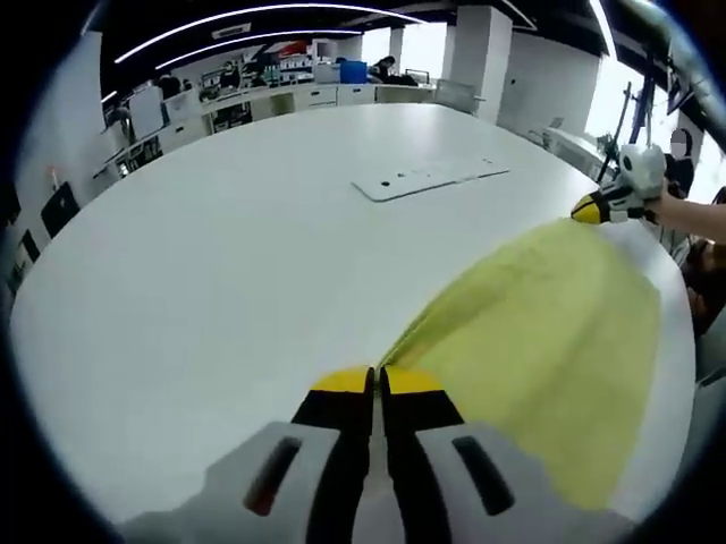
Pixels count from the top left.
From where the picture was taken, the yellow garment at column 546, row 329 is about 131 mm away.
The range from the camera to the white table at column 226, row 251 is 189 mm.
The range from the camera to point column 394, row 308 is 159 mm.
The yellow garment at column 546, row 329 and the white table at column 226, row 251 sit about 268 mm from each other.
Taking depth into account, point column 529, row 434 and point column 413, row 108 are 916 mm apart.
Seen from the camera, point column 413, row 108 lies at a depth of 718 mm.
